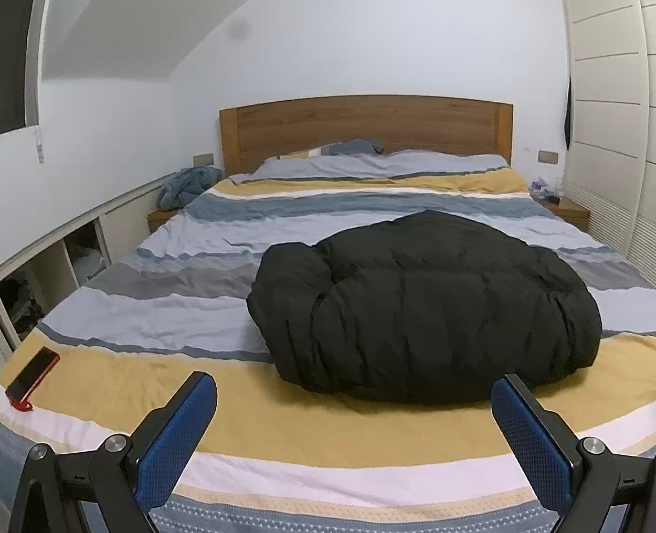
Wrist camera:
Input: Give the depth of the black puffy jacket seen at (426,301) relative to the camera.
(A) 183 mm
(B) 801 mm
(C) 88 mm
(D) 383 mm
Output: (D)
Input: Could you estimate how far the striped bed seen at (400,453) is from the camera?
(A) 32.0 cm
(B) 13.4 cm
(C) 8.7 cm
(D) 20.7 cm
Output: (A)
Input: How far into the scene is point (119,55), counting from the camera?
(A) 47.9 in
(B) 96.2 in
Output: (A)
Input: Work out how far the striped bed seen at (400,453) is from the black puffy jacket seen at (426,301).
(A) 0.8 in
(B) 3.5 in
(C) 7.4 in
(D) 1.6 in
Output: (C)
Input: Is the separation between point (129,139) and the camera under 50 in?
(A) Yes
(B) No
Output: (B)
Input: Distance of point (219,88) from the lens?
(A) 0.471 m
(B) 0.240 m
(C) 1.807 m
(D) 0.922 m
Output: (C)
